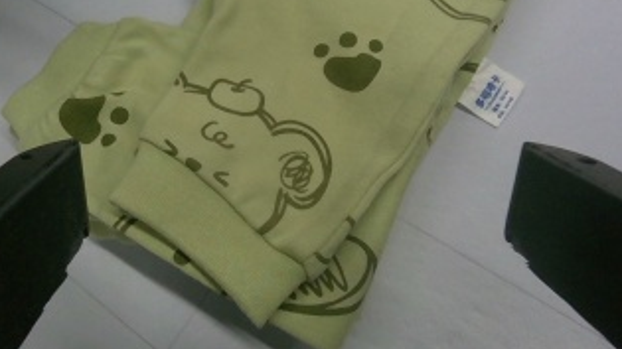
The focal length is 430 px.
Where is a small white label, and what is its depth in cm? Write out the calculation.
Location: (494, 95)
Opposite edges: (471, 80), (512, 107)
Size in the image = √((512 − 471)² + (107 − 80)²) = 49 px
Actual size ≈ 2.1 cm
Depth = focal length × actual size / size in the image = 430 × 2.1 / 49 = 18.4 cm
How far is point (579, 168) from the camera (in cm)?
7.5
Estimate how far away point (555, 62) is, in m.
0.195
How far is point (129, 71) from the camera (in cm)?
18.2
